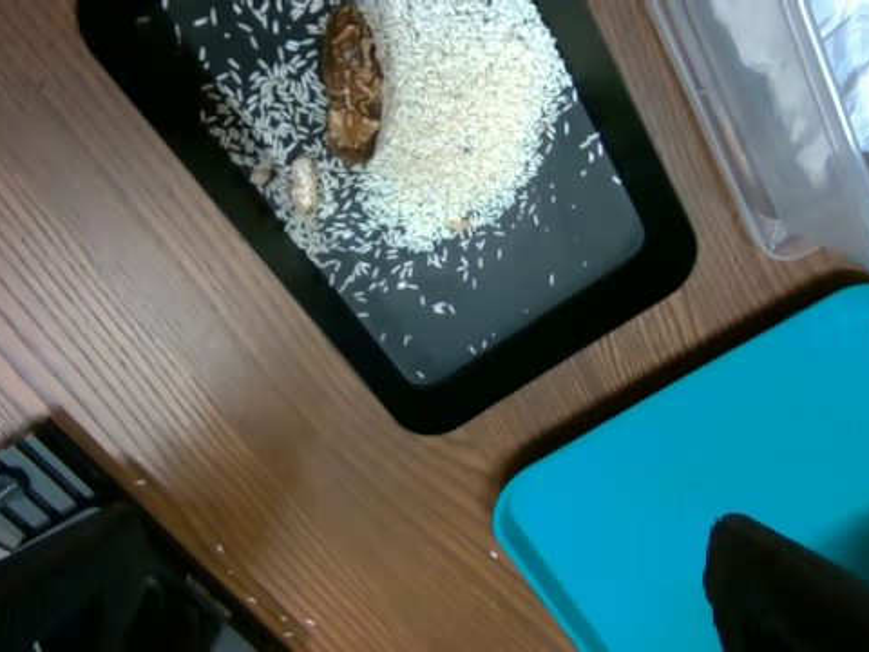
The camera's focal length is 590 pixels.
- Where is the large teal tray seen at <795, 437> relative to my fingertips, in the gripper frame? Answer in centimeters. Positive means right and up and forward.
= [25.7, -17.7, 26.4]
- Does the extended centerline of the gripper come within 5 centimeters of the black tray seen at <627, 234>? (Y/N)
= N.
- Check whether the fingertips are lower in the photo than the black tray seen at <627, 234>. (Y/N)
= Y.
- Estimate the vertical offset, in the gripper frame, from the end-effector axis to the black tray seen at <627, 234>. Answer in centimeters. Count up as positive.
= -2.8
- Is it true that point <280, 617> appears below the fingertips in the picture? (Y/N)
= Y.
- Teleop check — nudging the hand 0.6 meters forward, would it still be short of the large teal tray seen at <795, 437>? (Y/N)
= N.
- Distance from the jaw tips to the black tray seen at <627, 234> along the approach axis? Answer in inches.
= 10.0
